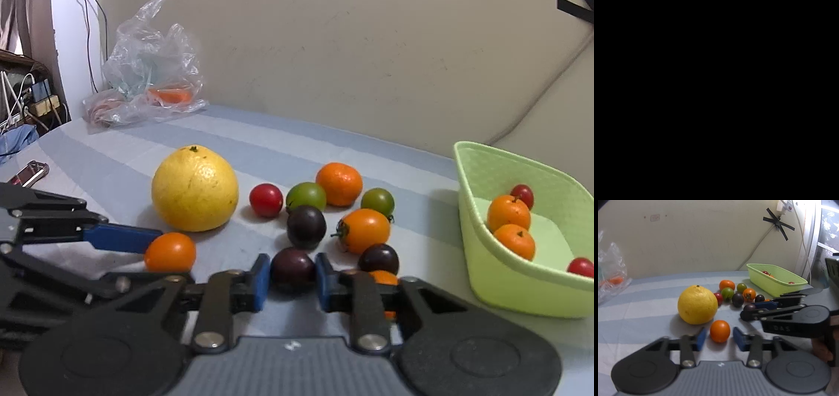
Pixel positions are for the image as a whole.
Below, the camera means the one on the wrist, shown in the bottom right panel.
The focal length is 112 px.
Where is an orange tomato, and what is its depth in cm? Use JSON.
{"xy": [720, 331], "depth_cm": 13.9}
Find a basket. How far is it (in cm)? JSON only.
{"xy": [777, 287], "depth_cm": 25.3}
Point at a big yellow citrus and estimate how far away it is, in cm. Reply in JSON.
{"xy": [697, 305], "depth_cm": 15.6}
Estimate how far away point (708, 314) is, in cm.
16.4
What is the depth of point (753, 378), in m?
0.045
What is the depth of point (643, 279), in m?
0.325
